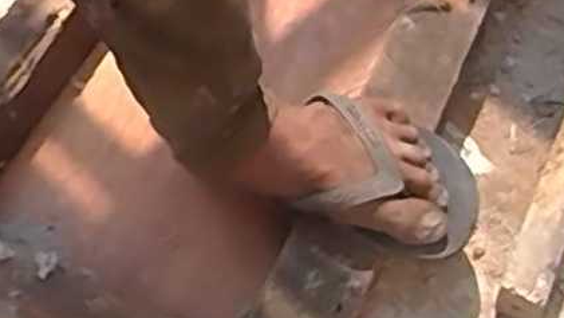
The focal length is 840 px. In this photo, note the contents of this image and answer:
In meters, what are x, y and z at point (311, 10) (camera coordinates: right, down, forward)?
(0.029, -0.148, 0.832)

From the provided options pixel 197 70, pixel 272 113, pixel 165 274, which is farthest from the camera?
pixel 165 274

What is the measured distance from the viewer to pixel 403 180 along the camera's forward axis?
0.621 meters

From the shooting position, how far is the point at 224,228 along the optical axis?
73.7 cm

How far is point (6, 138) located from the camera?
29.53 inches

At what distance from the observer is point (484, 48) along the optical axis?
0.807 meters

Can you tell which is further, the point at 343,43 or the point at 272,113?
the point at 343,43

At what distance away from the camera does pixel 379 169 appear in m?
0.620

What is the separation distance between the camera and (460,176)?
0.648 meters

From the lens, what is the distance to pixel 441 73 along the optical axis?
707mm

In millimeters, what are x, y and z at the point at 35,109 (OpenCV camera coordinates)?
(-217, -44, 763)

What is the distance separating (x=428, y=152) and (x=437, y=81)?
82 millimetres

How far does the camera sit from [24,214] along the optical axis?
75.1cm

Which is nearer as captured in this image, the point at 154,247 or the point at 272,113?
the point at 272,113

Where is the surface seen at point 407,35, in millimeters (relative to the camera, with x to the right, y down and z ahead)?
(112, -110, 737)

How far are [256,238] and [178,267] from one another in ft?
0.231

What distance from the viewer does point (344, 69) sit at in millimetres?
781

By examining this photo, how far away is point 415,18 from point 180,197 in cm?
26.4

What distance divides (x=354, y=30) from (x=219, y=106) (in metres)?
0.245

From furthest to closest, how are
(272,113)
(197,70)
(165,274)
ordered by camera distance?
1. (165,274)
2. (272,113)
3. (197,70)

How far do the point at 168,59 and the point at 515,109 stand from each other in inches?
14.10

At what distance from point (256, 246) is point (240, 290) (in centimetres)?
4.0
